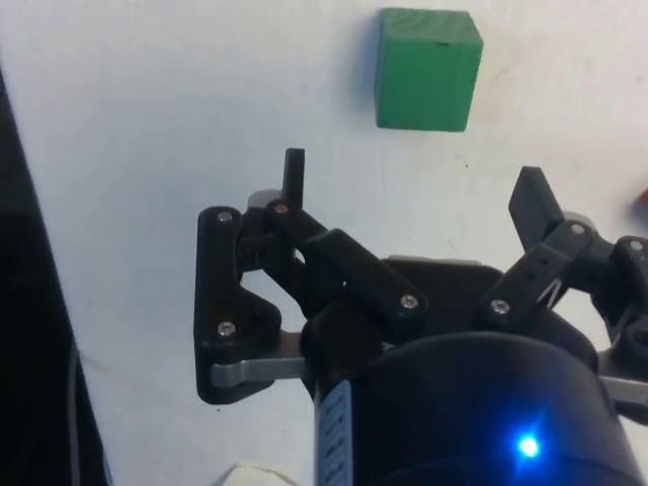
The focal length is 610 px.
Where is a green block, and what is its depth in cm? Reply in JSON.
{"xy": [430, 48], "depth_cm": 31.2}
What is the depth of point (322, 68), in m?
0.372
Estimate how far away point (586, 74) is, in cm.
36.8
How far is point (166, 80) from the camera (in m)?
0.382
